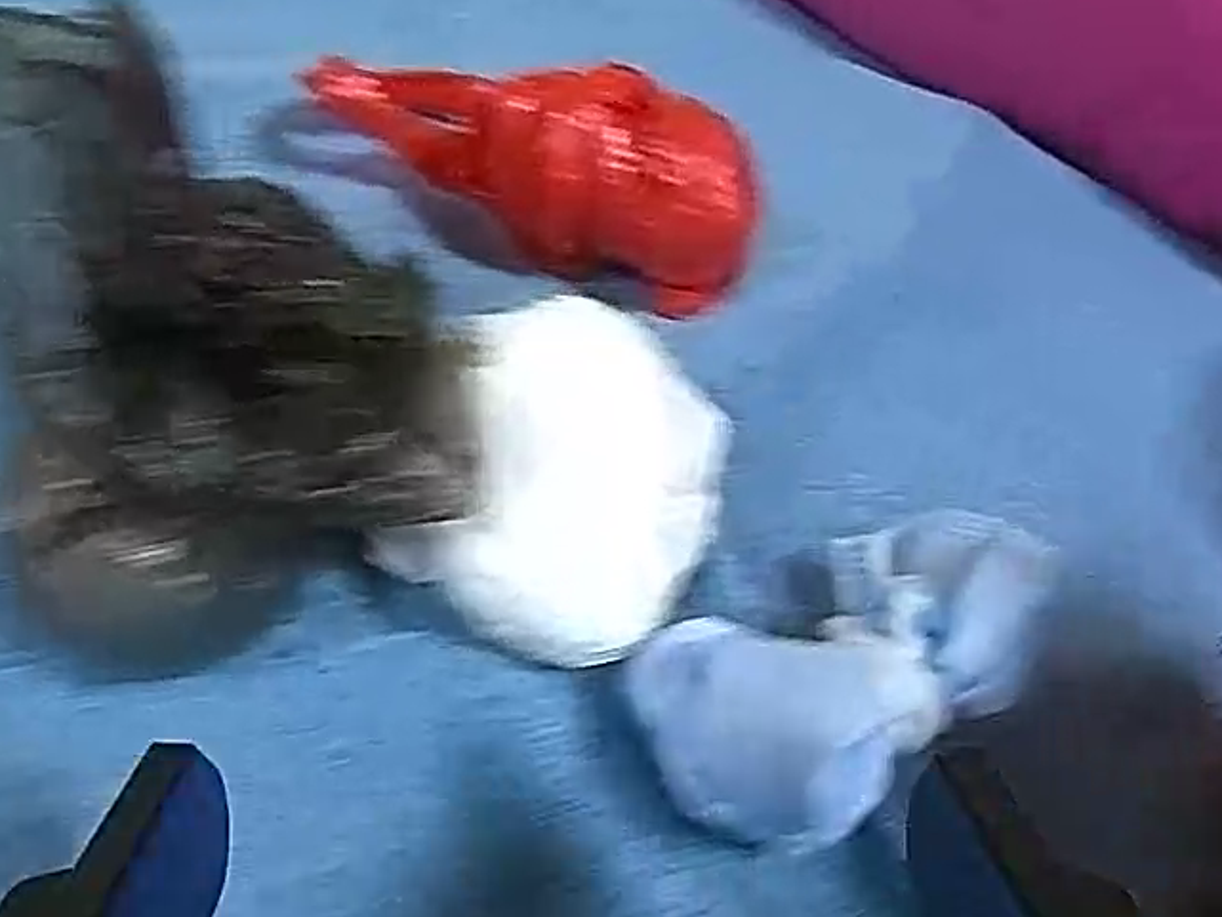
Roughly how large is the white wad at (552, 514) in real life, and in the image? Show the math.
Real size: about 5.9 cm
Edge pixels: (505, 650), (622, 314)
Size in pixels = sqrt((622 - 505)^2 + (650 - 314)^2) = 356 px
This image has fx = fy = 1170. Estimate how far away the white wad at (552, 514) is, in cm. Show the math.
Depth = focal length * real size / size in pixels = 1170 * 5.9 / 356 = 19.4 cm
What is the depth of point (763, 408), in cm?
25.8
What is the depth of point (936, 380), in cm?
28.5
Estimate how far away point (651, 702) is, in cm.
18.1
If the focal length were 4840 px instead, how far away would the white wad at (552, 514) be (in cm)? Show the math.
Depth = focal length * real size / size in pixels = 4840 * 5.9 / 356 = 80.2 cm
